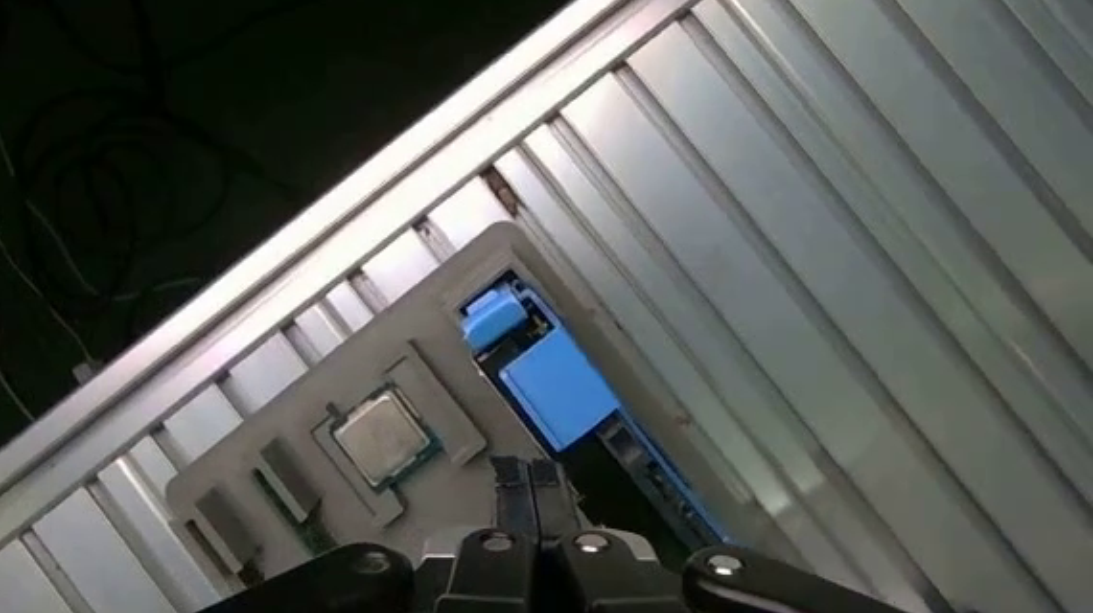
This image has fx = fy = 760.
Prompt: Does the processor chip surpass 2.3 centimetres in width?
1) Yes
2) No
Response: 1)

